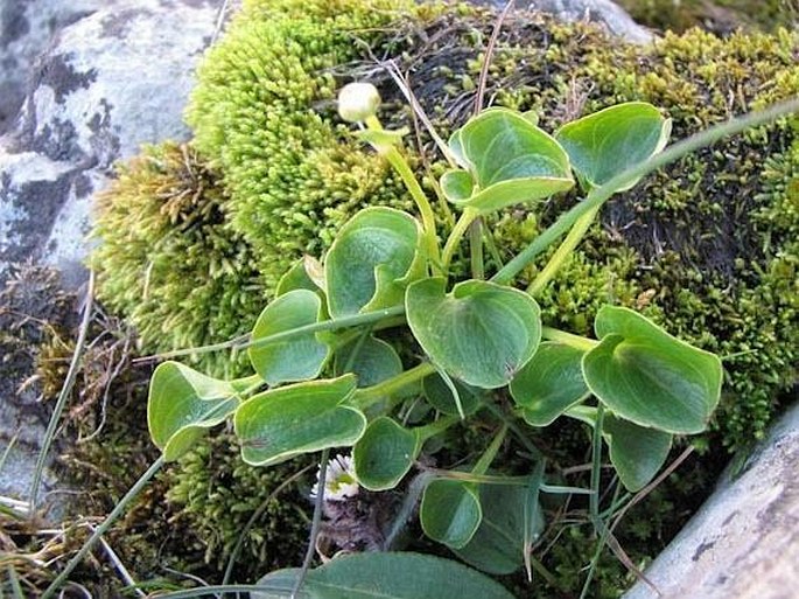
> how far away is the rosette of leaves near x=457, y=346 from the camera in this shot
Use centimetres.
Approx. 25.7cm.
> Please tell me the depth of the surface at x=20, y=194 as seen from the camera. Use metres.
Approx. 0.360m.
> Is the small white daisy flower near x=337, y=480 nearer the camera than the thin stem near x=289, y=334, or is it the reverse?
The thin stem.
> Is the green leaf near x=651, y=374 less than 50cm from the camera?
Yes.
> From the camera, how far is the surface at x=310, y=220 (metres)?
Approx. 0.301m.
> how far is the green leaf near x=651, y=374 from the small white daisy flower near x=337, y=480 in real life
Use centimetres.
Approx. 6.9cm.
